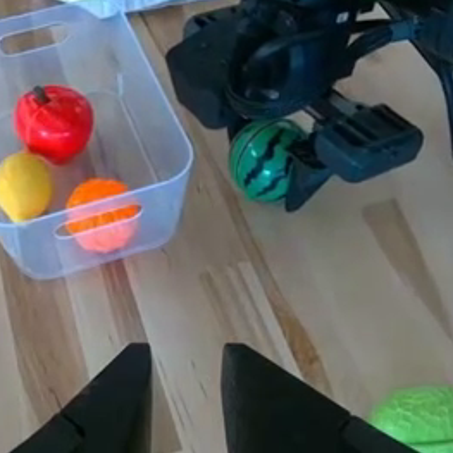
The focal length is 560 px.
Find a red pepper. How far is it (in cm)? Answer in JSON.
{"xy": [57, 119], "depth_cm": 40.7}
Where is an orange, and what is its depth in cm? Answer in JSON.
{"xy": [102, 210], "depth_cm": 34.2}
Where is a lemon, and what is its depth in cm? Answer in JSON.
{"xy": [23, 186], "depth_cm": 38.7}
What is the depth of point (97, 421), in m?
0.07
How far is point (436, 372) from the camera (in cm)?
35.7
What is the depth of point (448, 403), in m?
0.31
